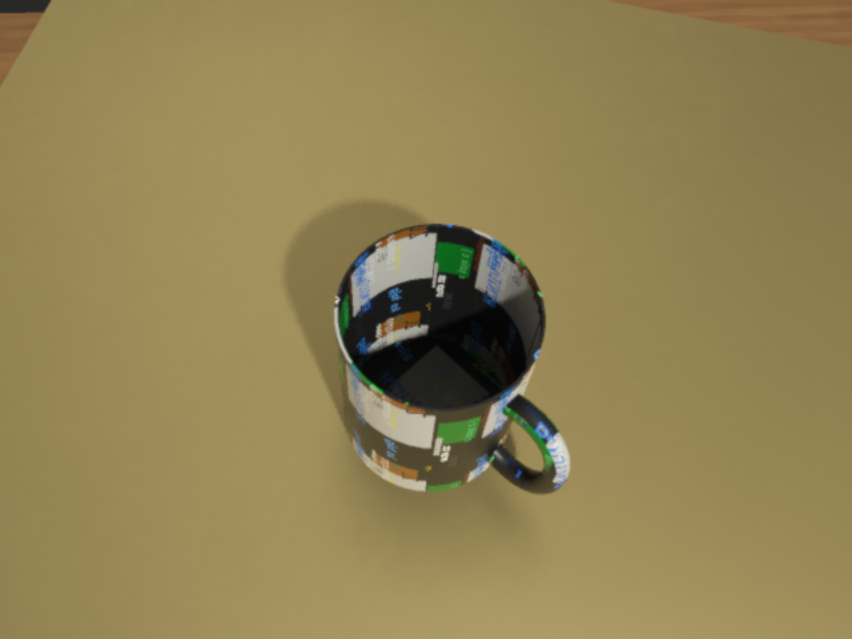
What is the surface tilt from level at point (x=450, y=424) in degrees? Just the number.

90

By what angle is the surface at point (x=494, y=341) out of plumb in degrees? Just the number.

1

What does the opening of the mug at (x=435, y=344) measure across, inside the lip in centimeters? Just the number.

7.7

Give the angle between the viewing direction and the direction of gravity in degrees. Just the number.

27

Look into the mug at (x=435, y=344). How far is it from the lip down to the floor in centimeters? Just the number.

9.8

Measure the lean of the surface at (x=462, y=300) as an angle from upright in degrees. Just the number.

1

